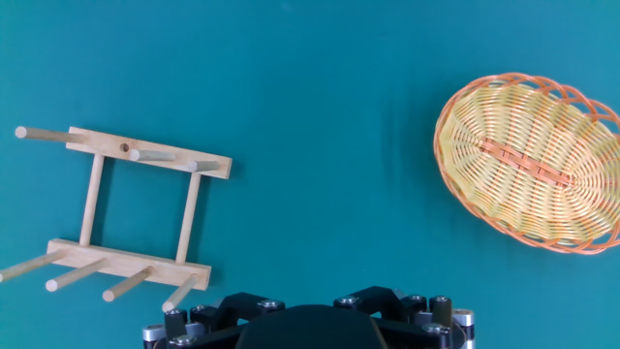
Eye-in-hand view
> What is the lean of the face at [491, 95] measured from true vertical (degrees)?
51 deg.
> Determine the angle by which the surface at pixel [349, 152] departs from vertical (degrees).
90 deg.
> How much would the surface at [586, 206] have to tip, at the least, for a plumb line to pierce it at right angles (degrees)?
16 deg.
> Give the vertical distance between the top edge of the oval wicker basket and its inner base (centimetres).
2.8cm.
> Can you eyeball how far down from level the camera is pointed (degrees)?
89 deg.
